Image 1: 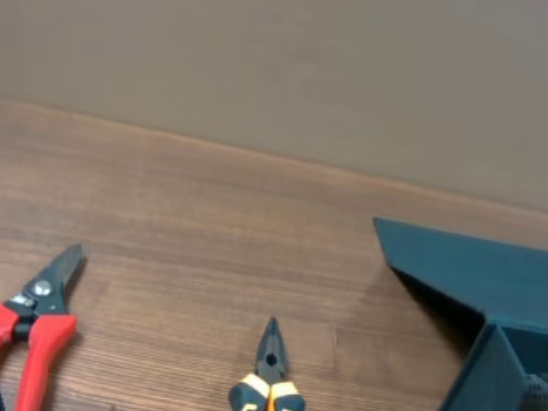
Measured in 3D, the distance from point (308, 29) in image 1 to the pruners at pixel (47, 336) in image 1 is 40 centimeters.
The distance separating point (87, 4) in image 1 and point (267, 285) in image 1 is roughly 36 centimeters.
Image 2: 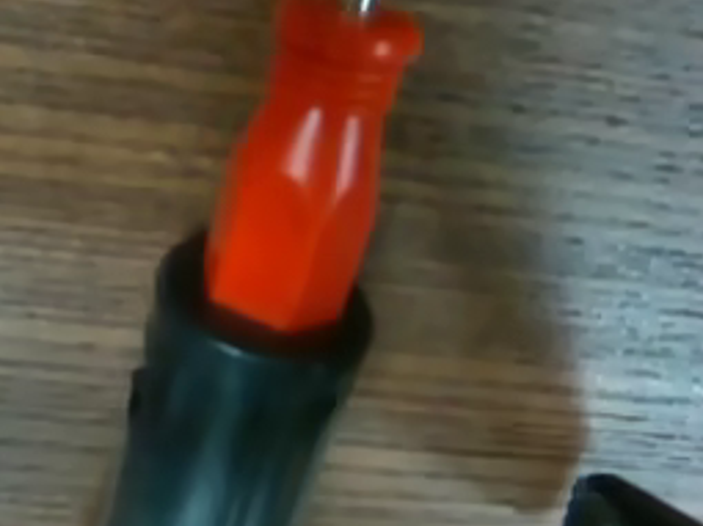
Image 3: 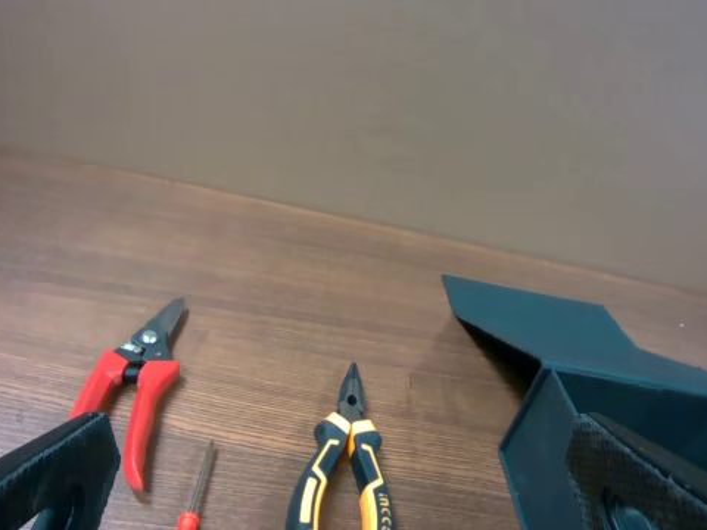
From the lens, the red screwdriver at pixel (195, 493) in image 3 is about 26 centimeters away.
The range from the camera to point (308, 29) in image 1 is 56 centimeters.
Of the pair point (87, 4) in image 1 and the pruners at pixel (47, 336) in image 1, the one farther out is point (87, 4) in image 1.
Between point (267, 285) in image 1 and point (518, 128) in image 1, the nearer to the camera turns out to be point (267, 285) in image 1.
